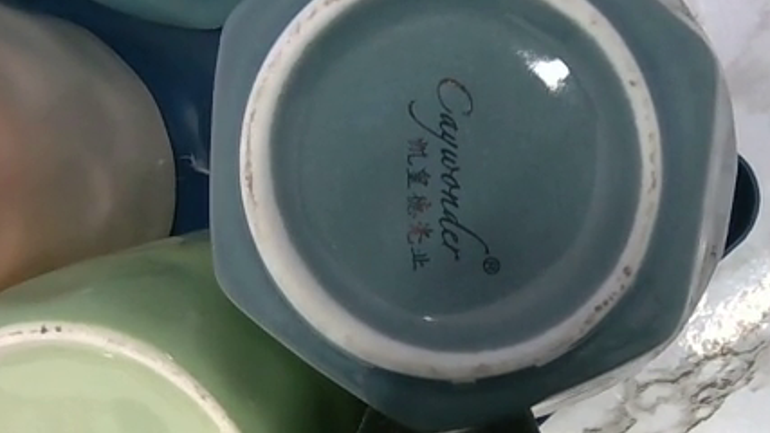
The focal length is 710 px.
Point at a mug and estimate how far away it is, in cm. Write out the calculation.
Pixel: (473, 150)
Opposite edges: (223, 288), (707, 46)
Span in pixels = √((707 - 223)² + (288 - 46)²) = 541 px
True span ≈ 6.2 cm
Depth = focal length · true span / span in pixels = 710 · 6.2 / 541 = 8.1 cm
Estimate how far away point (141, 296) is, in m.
0.118
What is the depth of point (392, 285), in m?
0.082
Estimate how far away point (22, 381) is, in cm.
11.4
